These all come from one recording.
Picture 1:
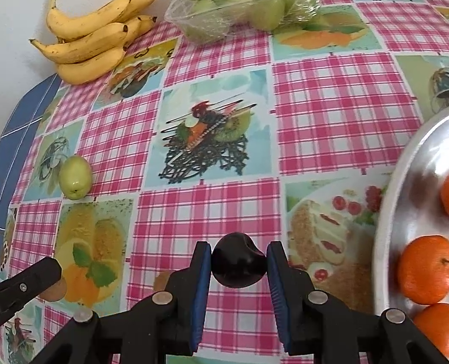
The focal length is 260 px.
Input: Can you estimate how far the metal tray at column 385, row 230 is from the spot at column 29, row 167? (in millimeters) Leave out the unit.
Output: 469
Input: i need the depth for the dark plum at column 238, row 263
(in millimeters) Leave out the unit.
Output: 116
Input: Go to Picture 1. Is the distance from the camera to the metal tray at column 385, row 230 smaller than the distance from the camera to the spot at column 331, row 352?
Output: Nope
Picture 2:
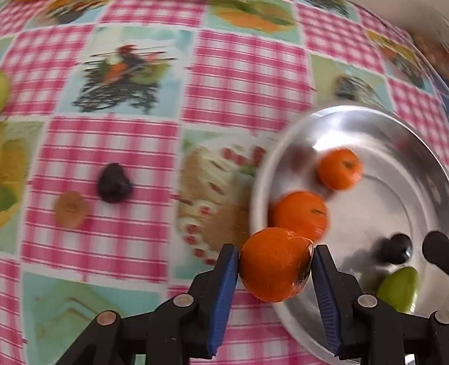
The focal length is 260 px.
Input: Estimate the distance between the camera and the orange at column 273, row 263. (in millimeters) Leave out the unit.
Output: 112
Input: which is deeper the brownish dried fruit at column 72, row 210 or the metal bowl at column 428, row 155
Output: metal bowl
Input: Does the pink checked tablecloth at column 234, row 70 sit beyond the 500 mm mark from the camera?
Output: Nope
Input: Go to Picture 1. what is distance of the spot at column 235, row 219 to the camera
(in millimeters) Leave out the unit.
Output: 185
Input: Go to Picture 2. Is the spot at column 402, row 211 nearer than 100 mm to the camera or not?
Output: Nope
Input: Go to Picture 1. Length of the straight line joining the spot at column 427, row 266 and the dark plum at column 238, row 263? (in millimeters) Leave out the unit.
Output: 100
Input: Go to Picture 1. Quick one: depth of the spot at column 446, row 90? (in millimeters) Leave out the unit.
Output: 162
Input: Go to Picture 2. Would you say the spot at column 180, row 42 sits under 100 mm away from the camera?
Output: Nope
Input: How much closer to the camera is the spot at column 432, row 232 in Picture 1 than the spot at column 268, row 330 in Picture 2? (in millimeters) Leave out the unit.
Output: 36
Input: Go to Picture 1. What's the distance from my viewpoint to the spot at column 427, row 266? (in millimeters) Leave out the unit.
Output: 100
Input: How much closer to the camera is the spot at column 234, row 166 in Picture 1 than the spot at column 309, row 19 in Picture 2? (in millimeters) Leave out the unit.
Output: 98
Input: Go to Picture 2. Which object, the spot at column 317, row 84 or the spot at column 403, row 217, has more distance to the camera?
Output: spot at column 317, row 84
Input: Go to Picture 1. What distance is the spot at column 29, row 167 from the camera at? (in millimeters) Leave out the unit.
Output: 342
